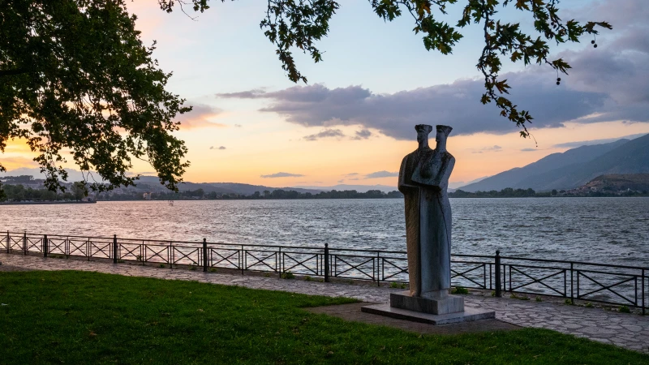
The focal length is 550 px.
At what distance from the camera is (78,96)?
470 inches

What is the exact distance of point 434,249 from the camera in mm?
10703

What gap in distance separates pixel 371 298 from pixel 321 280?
387 cm

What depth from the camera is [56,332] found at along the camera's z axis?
9.04m

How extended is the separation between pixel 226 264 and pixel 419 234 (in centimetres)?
2206

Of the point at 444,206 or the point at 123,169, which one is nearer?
the point at 444,206

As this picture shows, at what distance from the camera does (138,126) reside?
12.2 m

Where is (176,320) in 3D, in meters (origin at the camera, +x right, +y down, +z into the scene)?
(-2.66, 2.48, 9.91)

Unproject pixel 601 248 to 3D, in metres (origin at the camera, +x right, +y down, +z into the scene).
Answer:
(22.35, 5.33, 44.53)

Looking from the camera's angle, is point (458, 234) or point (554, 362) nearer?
point (554, 362)

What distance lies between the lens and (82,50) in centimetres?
1221

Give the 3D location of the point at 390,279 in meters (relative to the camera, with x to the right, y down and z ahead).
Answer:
(2.89, 4.23, 24.09)

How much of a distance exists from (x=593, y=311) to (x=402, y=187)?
560 cm

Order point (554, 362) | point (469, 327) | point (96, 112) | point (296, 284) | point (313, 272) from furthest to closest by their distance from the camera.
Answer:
point (313, 272), point (296, 284), point (96, 112), point (469, 327), point (554, 362)

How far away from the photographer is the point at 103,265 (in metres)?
22.1

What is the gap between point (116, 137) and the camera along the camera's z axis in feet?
44.7

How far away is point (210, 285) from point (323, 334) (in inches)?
277

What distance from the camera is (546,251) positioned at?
43344mm

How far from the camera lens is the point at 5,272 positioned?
17312 millimetres

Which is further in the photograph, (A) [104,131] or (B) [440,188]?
(A) [104,131]

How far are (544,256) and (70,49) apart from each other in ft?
118

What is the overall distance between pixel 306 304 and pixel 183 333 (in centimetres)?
383

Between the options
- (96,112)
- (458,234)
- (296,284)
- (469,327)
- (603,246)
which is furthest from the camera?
(458,234)
